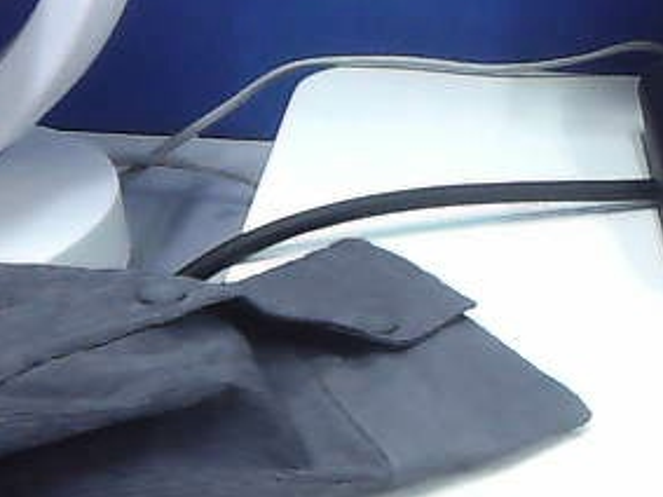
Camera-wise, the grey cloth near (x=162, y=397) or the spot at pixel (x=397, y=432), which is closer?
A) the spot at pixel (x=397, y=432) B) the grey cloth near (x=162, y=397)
B)
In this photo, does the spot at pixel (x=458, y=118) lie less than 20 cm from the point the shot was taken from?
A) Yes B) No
B)
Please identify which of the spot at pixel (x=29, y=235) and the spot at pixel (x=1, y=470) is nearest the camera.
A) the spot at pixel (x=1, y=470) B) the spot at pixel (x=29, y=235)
A)
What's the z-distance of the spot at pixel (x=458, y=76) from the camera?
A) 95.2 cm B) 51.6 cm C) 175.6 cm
B)
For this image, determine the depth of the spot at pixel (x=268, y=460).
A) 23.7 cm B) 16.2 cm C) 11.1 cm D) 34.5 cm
A)
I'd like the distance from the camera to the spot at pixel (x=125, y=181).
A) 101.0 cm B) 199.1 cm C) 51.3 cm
C)
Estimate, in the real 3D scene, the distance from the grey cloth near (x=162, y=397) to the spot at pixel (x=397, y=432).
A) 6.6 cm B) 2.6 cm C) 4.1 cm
A)
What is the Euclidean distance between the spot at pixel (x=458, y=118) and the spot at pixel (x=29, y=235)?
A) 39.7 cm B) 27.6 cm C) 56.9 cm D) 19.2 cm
D)
